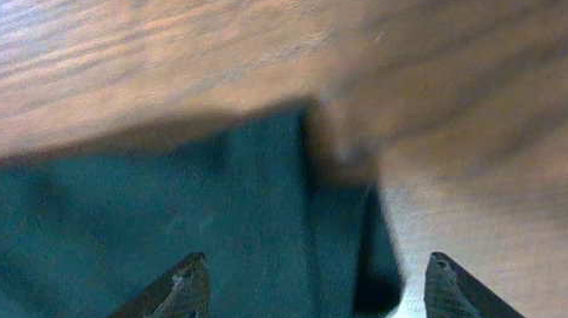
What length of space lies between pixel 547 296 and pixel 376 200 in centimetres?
6.5

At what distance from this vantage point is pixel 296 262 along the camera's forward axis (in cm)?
15.9

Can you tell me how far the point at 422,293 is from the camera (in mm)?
143

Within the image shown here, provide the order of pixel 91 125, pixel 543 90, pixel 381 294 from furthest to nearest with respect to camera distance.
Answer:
pixel 91 125, pixel 381 294, pixel 543 90

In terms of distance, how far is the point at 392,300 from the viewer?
147 millimetres

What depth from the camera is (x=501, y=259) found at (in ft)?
0.434

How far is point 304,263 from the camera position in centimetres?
15.8

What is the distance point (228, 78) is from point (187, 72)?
19mm

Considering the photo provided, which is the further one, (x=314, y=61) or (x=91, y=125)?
(x=91, y=125)

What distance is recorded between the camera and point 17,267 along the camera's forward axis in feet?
0.694

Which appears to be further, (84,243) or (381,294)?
(84,243)

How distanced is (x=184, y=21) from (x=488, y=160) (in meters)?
0.134

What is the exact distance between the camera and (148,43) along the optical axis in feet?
0.581

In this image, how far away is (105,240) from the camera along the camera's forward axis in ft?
0.630

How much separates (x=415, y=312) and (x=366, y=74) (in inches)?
3.54

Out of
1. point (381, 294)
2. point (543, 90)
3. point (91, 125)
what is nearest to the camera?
point (543, 90)

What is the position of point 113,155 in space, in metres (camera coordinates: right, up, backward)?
(-0.077, 0.002, -0.187)

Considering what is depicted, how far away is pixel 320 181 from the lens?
0.153 m

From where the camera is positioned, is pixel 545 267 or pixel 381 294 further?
pixel 381 294

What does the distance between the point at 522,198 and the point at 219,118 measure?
0.119 meters

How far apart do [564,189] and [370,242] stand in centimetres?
6.9

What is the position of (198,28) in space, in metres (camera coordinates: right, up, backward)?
(-0.036, 0.055, -0.168)

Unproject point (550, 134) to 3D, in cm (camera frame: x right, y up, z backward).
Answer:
(8.9, 0.8, -12.4)
